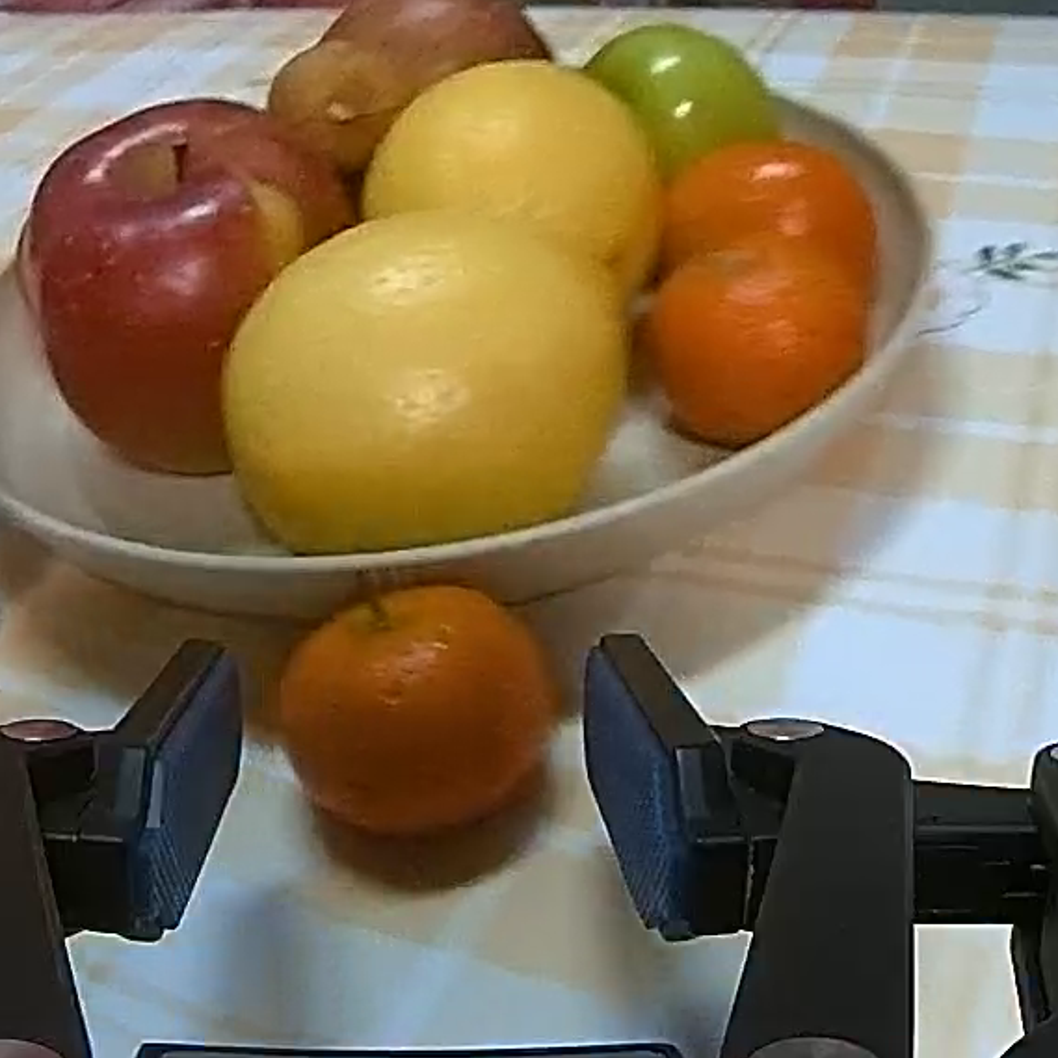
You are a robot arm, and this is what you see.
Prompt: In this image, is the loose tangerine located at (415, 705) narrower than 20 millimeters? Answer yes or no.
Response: no

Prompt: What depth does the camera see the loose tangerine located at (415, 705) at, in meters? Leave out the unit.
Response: 0.169

